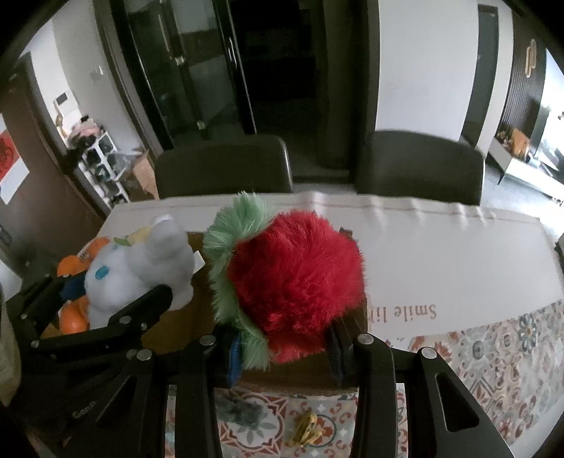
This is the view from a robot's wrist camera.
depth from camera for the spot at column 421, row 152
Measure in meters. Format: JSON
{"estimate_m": 0.413}
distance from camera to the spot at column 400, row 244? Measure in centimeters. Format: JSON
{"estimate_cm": 36.8}
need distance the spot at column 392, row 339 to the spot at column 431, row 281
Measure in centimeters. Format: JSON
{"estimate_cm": 12.9}
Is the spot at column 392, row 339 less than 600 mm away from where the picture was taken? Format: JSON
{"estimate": true}
